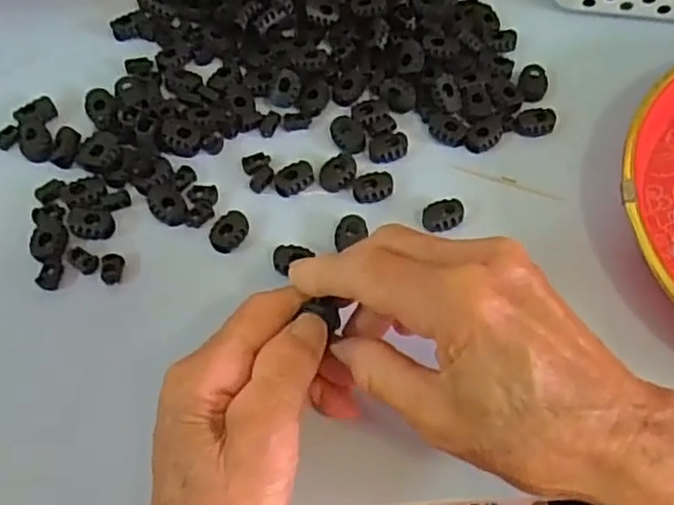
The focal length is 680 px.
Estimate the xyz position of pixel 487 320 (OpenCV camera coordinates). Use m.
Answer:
(0.047, 0.022, 0.213)

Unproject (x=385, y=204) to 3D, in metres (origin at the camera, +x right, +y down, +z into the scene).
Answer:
(0.026, -0.026, 0.359)

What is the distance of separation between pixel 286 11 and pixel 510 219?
18.0cm

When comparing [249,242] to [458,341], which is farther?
[249,242]

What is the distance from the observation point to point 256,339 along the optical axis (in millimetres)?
270

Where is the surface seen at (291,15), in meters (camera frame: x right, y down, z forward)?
(-0.027, -0.140, 0.406)

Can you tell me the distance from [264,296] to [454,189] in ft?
0.440

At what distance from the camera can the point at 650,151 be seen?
0.363m

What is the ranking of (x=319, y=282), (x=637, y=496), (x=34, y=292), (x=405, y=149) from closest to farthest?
(x=637, y=496) < (x=319, y=282) < (x=34, y=292) < (x=405, y=149)

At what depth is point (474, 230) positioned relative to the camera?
354 millimetres

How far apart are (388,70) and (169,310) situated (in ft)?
0.600

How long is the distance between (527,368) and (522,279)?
3.1 cm

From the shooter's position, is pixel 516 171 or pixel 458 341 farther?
pixel 516 171

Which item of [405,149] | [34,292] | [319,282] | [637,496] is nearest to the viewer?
[637,496]

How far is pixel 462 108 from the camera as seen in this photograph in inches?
15.00

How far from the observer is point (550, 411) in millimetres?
211

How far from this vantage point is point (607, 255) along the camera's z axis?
345mm

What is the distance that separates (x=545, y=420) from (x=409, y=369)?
0.181 ft

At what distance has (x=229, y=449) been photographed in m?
0.242

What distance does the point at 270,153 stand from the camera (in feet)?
1.227

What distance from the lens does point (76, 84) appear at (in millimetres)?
400

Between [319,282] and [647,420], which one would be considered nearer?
[647,420]

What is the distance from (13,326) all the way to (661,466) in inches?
11.22
